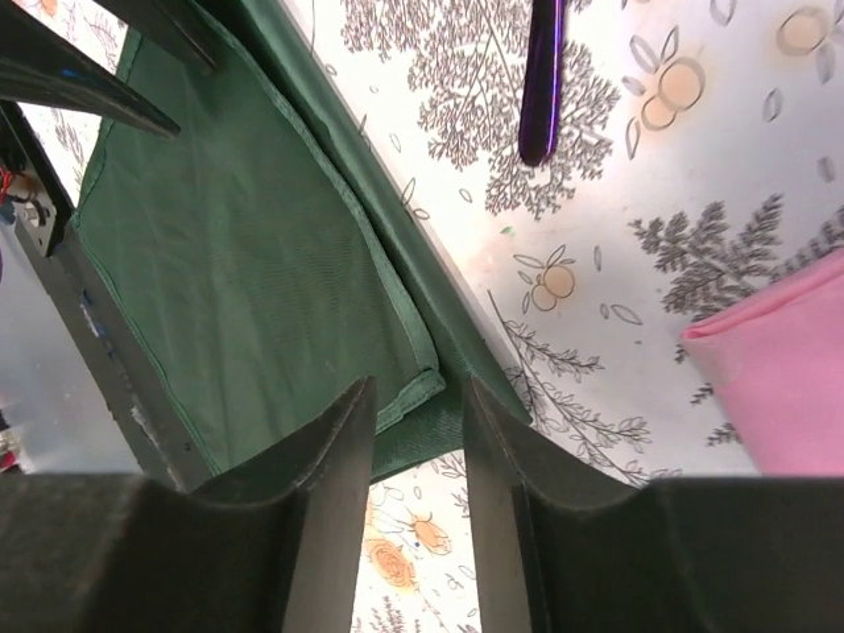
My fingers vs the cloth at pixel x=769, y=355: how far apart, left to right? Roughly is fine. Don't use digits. Right: three inches.
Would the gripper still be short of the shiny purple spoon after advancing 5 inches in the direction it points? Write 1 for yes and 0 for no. 0
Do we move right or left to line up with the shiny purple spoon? Right.
